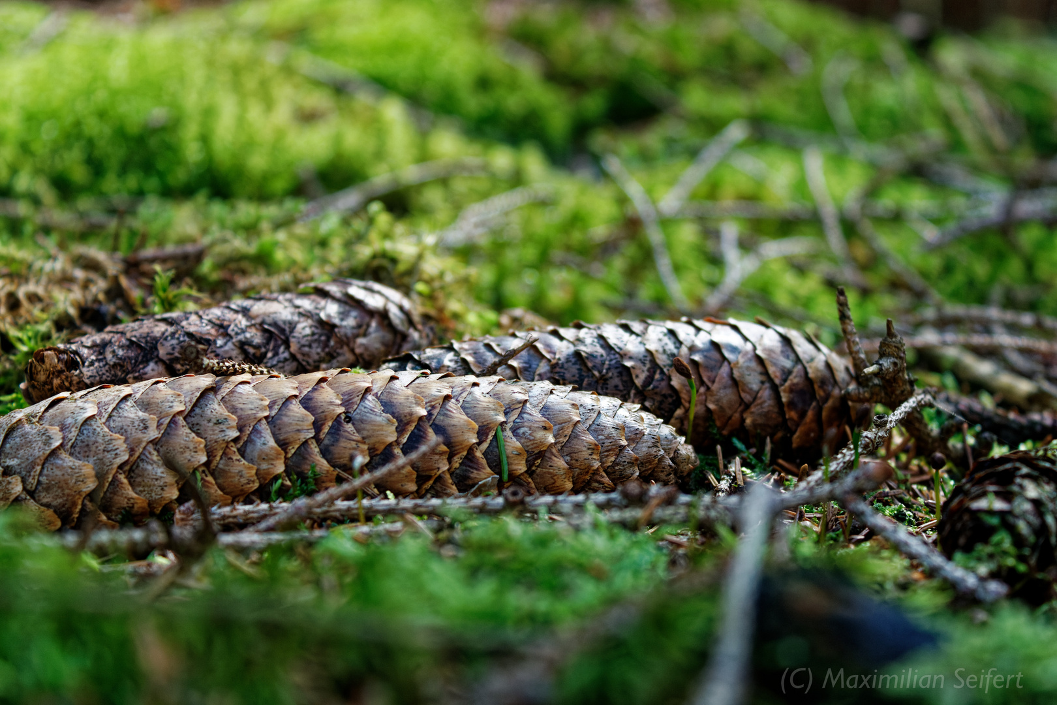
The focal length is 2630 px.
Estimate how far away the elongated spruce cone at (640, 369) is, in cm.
55.4
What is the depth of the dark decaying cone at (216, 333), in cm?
55.4
